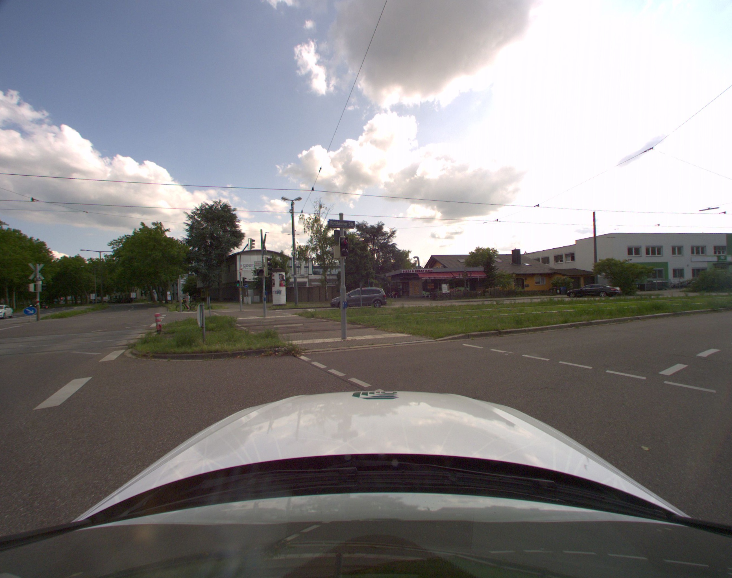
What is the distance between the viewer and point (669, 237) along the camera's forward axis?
45860mm

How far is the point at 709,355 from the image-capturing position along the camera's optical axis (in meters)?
5.52

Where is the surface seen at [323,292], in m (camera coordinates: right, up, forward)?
(-7.10, -0.74, 40.78)

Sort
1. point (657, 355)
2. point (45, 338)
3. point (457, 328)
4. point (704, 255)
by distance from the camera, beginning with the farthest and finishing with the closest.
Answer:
1. point (704, 255)
2. point (45, 338)
3. point (457, 328)
4. point (657, 355)

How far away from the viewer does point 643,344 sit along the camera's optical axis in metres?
6.49

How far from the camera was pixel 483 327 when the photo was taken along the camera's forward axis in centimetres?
844

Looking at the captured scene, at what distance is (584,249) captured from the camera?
4880 centimetres

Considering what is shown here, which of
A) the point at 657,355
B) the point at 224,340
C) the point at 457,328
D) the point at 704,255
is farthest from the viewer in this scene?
the point at 704,255

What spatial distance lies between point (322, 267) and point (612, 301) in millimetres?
28698

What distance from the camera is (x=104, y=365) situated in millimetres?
5876

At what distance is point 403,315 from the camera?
45.3ft

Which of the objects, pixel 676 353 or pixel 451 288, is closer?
pixel 676 353

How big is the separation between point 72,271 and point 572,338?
115890mm

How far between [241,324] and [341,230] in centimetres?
820

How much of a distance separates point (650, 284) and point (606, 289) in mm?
18872

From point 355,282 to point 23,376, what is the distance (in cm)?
2883

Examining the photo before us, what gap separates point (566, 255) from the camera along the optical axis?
52.5 meters

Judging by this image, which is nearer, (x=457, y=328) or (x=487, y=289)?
(x=457, y=328)

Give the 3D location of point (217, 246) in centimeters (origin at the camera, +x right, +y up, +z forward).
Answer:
(-2780, 725, 4964)

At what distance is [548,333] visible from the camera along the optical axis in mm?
8093

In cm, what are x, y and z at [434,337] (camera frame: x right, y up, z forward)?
(179, -138, 768)

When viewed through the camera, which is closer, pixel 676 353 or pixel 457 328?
pixel 676 353

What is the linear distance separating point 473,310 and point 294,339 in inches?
470
